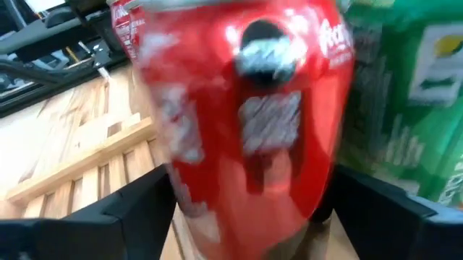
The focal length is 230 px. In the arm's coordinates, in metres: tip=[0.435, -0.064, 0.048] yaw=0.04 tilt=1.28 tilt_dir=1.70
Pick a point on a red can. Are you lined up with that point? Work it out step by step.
Red can: at (247, 62)
Going straight down, the gripper lands at: (279, 230)
Offset right in the image ≈ 0.009 m (as if seen from straight overhead; perspective puts the point's pixel left of the landing spot)
Offset up in the image ≈ -0.020 m (as if seen from straight overhead; perspective puts the point's pixel above the landing spot)
Image right, in the arm's axes = (cos(yaw), sin(yaw)) = (cos(0.04), sin(0.04)) = (0.999, 0.040)
Image up, in the arm's axes = (-sin(yaw), cos(yaw)) = (-0.040, 0.999)
Move = offset right * image right + offset up * image up = 0.009 * (0.999, 0.040) + (-0.020) * (-0.040, 0.999) = (0.010, -0.020) m
New position = tip + move = (0.435, -0.064) + (0.010, -0.020) = (0.445, -0.084) m
Distance to move = sqrt(0.010^2 + (-0.020)^2) = 0.022 m
Lined up (within 0.02 m)? 0.022 >= 0.02, so no
